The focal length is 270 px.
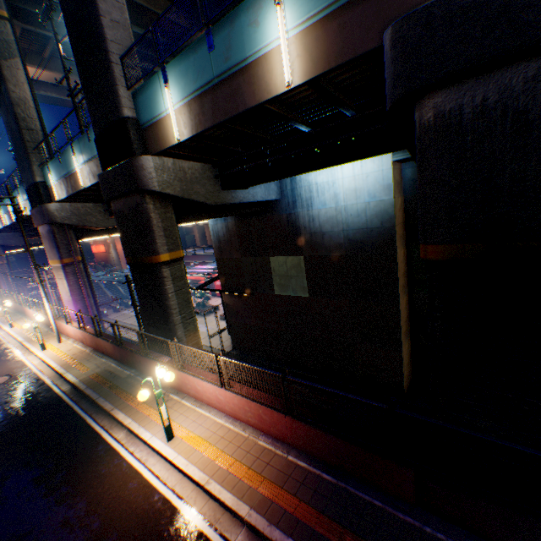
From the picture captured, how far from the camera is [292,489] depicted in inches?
244

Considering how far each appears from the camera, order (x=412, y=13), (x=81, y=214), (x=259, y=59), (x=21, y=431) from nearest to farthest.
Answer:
(x=412, y=13)
(x=259, y=59)
(x=21, y=431)
(x=81, y=214)

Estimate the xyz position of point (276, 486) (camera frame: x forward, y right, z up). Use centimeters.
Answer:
(632, 15, -505)

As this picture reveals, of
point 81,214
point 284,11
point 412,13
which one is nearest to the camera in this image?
point 412,13

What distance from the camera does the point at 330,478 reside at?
249 inches

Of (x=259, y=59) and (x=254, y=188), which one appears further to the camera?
(x=254, y=188)

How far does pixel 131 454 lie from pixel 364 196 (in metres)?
15.4

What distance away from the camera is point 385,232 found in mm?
15125

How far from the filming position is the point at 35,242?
43.8 m

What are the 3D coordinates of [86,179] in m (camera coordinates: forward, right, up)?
(16.03, -10.90, 5.39)

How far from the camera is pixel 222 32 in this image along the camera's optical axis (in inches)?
314

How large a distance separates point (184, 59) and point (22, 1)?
22.1 metres

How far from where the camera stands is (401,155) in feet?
45.0

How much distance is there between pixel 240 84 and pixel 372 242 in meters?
10.9

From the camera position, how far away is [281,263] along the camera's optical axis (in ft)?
65.7

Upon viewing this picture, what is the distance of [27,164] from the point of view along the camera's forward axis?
1969 centimetres

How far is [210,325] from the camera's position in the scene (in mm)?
32875

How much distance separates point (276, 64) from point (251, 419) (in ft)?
33.0

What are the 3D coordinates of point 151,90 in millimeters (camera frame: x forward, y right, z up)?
(10484, -4603, 6995)

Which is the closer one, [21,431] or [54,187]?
[21,431]

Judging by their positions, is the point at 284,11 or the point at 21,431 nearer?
the point at 284,11

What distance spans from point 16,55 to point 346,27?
81.9ft

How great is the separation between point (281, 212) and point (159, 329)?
35.5ft
